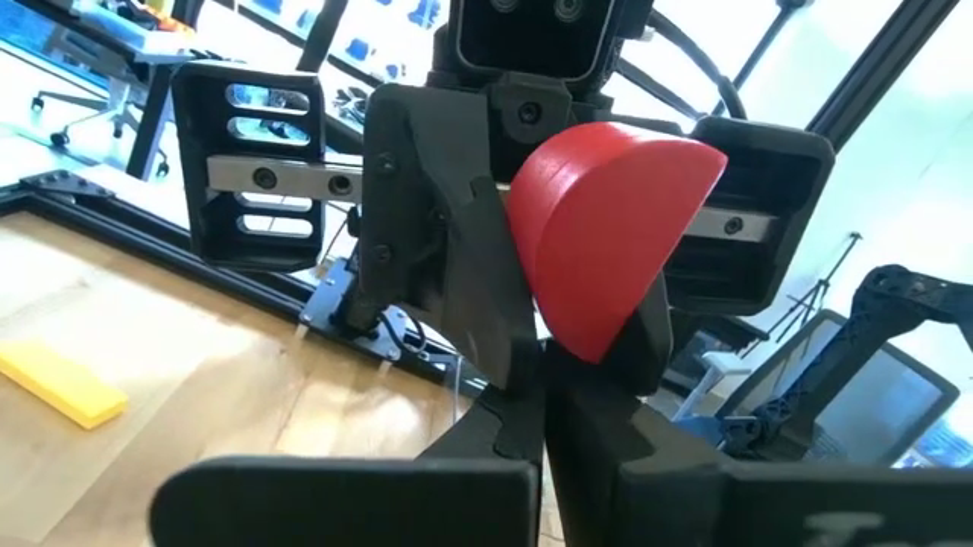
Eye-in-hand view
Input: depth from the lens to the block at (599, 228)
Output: 9.4 cm
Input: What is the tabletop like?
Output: Light wood
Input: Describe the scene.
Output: Black robot grippers fill the middle of a tilted view, with a red half-round object held up among their fingers. A yellow block lies on the table at the left. Behind are a black metal frame, office chairs, a tripod and bright windows.
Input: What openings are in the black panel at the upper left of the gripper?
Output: Rounded horizontal slots
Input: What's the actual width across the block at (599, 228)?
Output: 3.8 cm
